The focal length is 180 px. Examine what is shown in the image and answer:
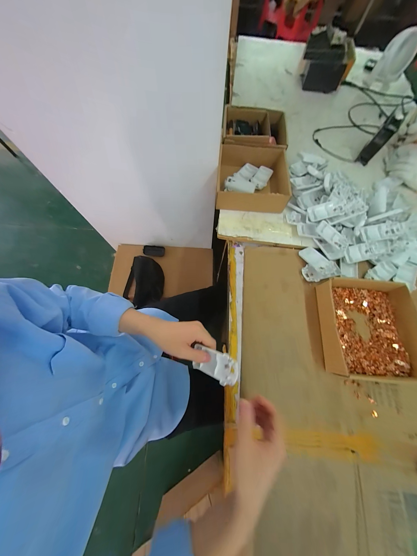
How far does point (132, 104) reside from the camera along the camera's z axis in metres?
0.360

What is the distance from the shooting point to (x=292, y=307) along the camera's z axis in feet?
1.519

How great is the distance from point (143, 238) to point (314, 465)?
95.6cm

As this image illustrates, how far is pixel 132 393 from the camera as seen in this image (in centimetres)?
40.8

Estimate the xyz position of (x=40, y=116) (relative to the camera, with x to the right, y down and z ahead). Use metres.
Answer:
(-0.375, -0.361, 0.401)

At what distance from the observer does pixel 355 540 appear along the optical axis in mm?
314

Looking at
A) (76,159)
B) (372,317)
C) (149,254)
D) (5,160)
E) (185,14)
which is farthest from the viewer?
(5,160)

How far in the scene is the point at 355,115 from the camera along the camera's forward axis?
0.724 m

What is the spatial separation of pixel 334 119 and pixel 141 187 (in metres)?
0.816

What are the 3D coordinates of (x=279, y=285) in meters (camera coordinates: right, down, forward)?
(0.193, 0.020, 0.487)

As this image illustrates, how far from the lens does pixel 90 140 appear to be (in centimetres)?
46.0

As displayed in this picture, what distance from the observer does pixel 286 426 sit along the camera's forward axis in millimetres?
355

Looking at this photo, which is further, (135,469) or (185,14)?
(135,469)

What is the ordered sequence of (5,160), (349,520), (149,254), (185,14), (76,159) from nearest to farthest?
(185,14), (349,520), (76,159), (149,254), (5,160)

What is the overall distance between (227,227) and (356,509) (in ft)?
2.106

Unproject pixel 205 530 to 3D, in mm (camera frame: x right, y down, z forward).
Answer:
(-5, 357, 254)

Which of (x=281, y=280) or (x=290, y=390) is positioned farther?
(x=281, y=280)

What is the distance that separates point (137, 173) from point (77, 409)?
60.7cm

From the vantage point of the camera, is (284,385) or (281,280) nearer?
(284,385)

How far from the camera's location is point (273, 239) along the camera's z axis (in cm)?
52.0

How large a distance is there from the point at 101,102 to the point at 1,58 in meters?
0.146

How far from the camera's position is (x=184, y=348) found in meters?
0.336

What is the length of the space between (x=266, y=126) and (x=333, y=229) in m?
0.459
